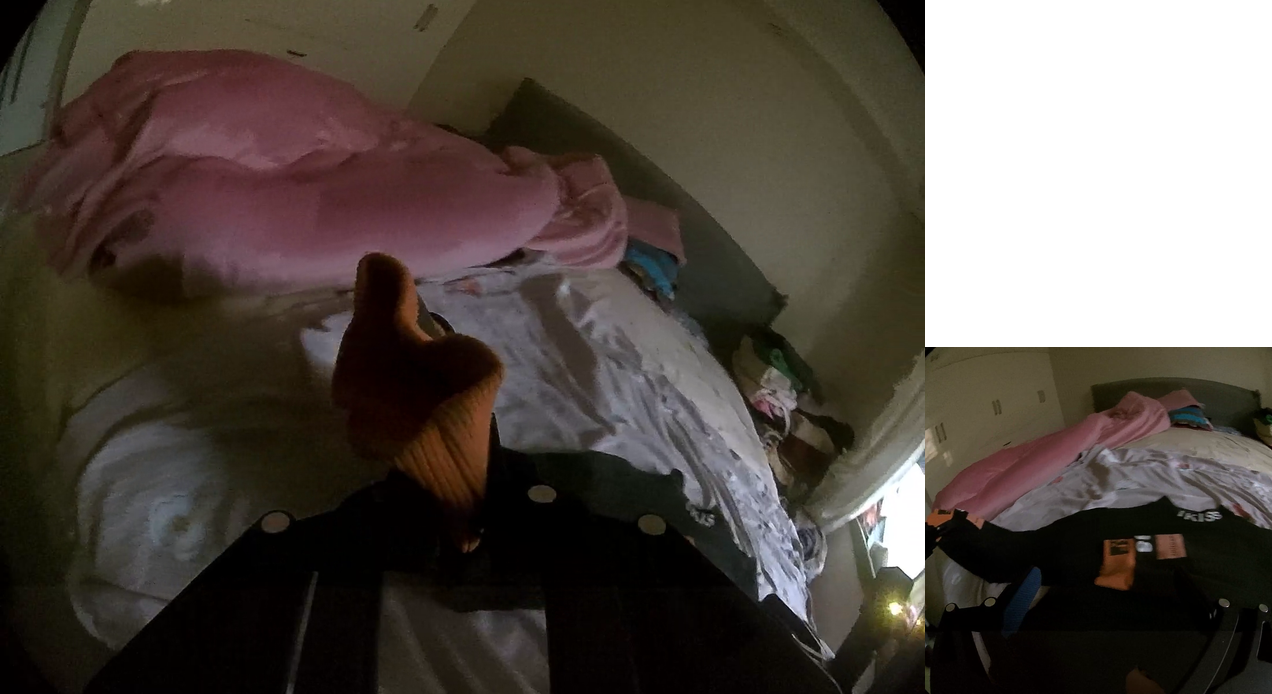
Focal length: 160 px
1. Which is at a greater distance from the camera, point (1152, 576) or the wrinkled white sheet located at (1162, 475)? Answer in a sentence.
The farther one is the wrinkled white sheet located at (1162, 475).
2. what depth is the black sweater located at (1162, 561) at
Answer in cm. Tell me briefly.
Roughly 21.4 cm from the viewpoint.
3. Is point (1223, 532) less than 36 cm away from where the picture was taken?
yes
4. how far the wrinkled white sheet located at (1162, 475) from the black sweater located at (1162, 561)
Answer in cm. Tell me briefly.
About 29.2 cm apart.
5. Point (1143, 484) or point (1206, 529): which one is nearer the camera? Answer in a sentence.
Point (1206, 529) is closer.
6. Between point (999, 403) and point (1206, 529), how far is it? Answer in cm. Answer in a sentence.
My estimate is 235.6 cm.
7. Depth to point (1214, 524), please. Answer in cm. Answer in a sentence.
That's 24.1 cm.
